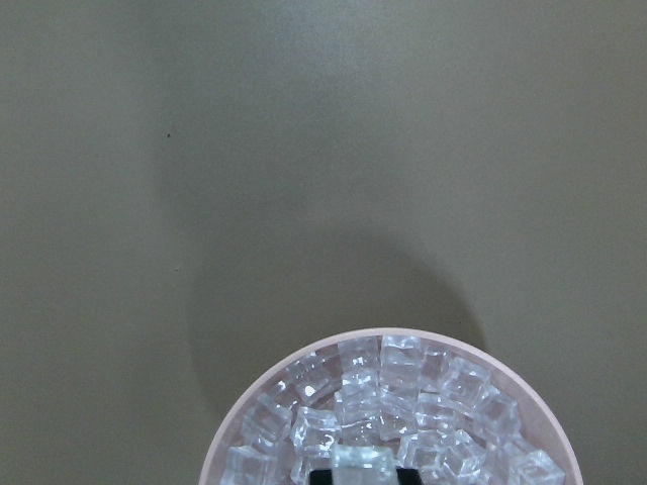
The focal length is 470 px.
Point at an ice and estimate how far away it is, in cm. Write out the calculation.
Position in the image: (358, 465)
Endpoints: (332, 464), (394, 464)
Size in pixels = 394 − 332 = 62 px
Real size ≈ 1.9 cm
Depth = focal length × real size / size in pixels = 470 × 1.9 / 62 = 14.4 cm
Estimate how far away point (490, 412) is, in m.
0.266
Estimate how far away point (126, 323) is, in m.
0.339
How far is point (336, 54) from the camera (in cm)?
33.1
